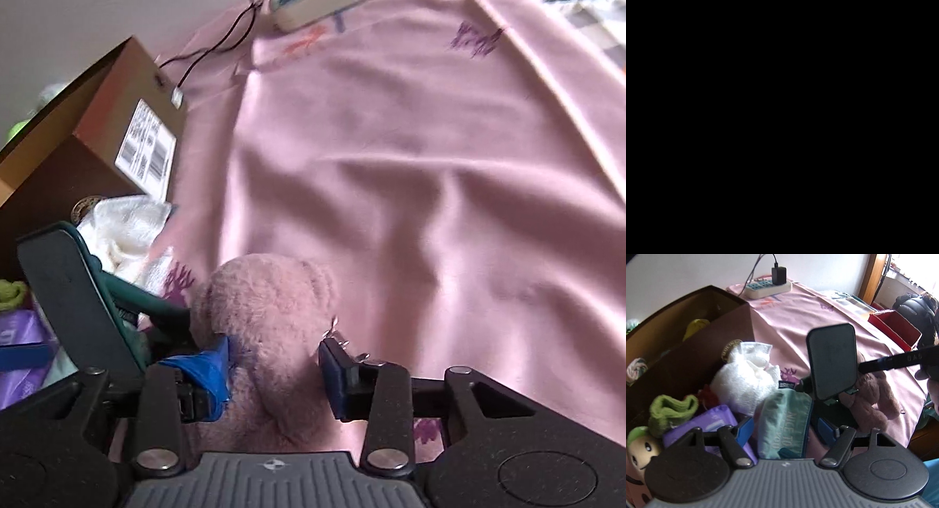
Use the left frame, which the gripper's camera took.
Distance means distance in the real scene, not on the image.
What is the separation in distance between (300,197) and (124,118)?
0.17 metres

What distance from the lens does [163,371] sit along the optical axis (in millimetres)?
84

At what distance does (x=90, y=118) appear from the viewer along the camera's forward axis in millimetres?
247

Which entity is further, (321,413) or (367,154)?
(367,154)

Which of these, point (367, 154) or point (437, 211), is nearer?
point (437, 211)

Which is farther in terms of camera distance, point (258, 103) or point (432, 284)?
point (258, 103)

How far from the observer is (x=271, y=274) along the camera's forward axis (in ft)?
0.45

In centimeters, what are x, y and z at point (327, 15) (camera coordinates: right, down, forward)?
(2.2, -27.3, 39.3)

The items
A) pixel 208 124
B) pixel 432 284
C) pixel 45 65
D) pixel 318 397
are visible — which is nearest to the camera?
pixel 318 397

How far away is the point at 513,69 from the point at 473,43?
51mm

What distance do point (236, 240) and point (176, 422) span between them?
0.20 meters

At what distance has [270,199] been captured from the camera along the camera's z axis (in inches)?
10.32

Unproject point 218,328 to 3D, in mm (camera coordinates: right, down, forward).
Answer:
(-33, 26, 133)

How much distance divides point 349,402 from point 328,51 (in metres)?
0.34

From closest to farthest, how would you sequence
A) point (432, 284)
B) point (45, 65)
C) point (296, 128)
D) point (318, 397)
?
1. point (318, 397)
2. point (432, 284)
3. point (296, 128)
4. point (45, 65)

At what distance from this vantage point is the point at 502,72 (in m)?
0.24

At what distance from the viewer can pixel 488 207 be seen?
18.8 cm

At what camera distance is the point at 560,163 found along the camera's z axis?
0.18m

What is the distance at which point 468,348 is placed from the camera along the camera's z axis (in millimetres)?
160

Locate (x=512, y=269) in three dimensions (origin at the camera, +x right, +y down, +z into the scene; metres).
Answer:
(0.094, 0.008, 0.168)

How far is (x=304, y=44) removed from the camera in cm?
37.4

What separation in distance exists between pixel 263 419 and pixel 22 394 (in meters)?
0.21

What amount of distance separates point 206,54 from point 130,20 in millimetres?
229
